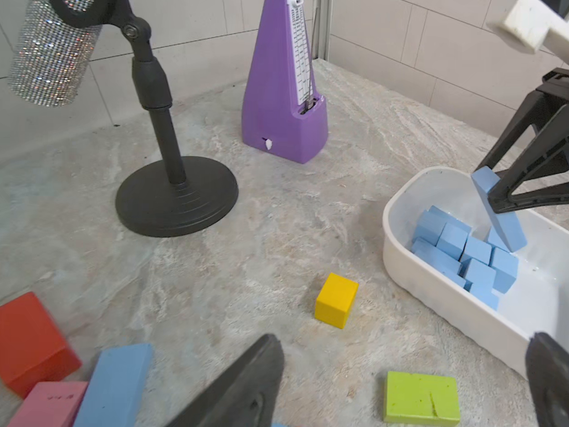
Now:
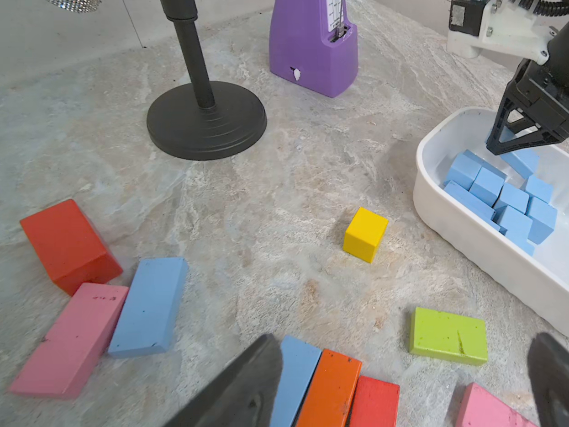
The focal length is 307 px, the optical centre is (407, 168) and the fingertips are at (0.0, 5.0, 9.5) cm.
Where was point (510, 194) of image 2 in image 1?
[474, 247]
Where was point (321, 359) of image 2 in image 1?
out of view
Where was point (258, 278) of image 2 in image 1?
[227, 357]
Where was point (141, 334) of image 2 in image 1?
out of view
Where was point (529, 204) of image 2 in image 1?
[492, 255]
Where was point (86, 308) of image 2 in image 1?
[40, 410]
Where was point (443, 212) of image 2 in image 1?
[410, 271]
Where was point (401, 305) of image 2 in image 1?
[374, 370]
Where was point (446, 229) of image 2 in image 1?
[414, 287]
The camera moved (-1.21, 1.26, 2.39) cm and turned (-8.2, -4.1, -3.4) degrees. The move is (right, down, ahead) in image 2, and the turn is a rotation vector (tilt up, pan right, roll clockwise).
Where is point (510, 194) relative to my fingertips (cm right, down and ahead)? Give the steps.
Same point in image 1: (474, 247)
Lens distortion: small
With the camera's turn undone = (474, 247) rotated by (8.2, 4.1, 3.4) degrees = (492, 207)
Disparity in x = 492 - 510 = -18 px
Pixels from centre = 492 - 407 = 85 px
Depth = (focal length · move right - pixels from centre · move ahead) / disparity = (307 · (-1.21) - 85 · 2.39) / (-18) = (-371.47 - 203.15) / (-18) = -574.62 / (-18) = 31.9 cm
Right of the camera = (x - centre x) · depth / focal length = (510 - 407) · 31.9 / 307 = 10.7 cm
Down from the camera = (y - centre y) · depth / focal length = (194 - 168) · 31.9 / 307 = 2.7 cm
Offset = (right, down, depth) - fingertips = (10.7, 2.7, 31.9) - (0.0, 5.0, 9.5) = (10.7, -2.3, 22.4) cm
If I closed now, would that point be between the fingertips? no
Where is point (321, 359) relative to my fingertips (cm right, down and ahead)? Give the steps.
Same point in image 1: out of view, so can't triangulate
Depth by eye ≈ 20.8 cm
Right of the camera ≈ -5.8 cm
Down from the camera ≈ 12.1 cm
Offset = (right, down, depth) - fingertips = (-5.8, 12.1, 20.8) - (0.0, 5.0, 9.5) = (-5.8, 7.1, 11.3) cm
If I closed now, would that point be between the fingertips? no
